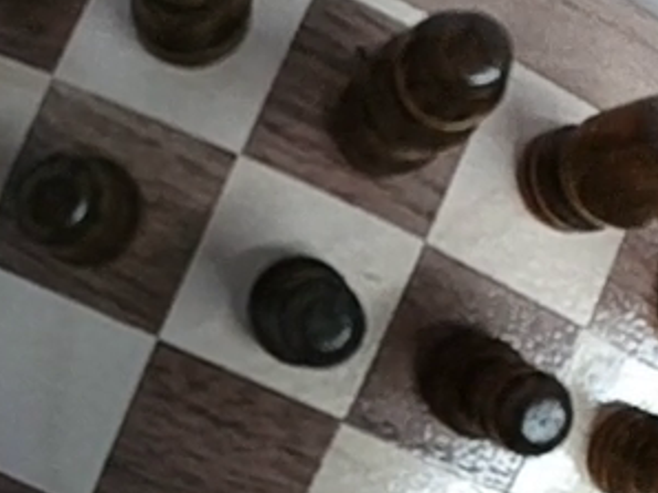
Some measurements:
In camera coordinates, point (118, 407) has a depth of 106 mm.
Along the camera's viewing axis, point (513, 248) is 115 mm out.
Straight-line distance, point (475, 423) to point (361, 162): 40 mm.
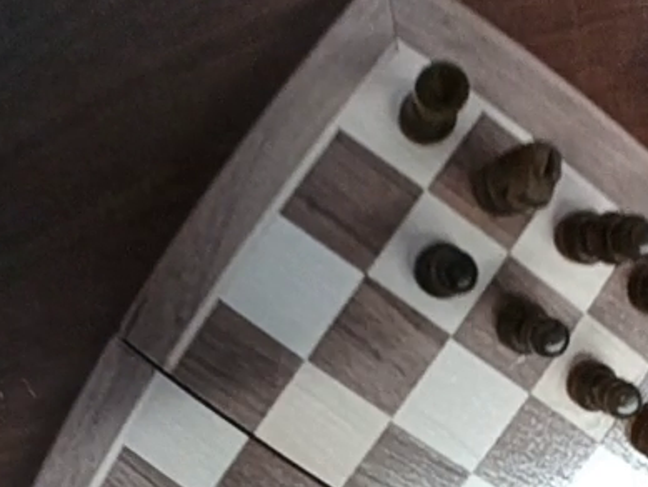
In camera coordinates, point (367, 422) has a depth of 158 mm.
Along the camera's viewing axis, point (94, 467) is 163 mm out.
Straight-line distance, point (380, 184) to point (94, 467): 128 mm.
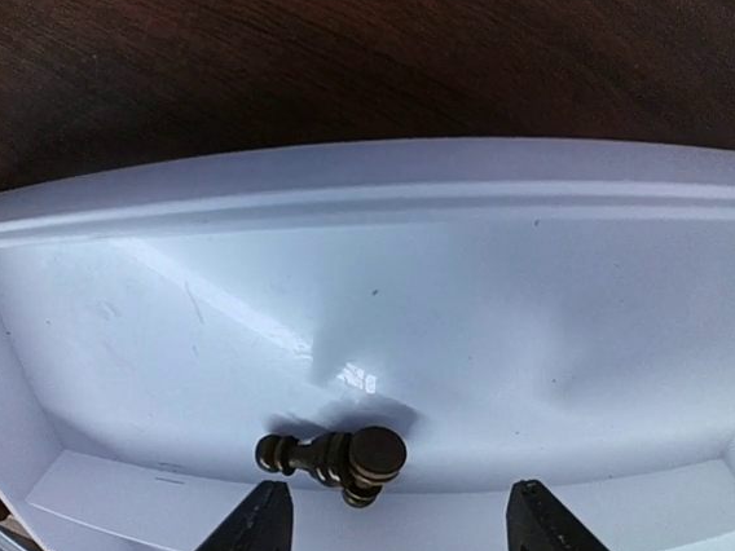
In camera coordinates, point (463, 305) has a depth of 98 mm.
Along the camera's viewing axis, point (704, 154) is 77 mm out.
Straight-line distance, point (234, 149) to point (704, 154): 108 mm.
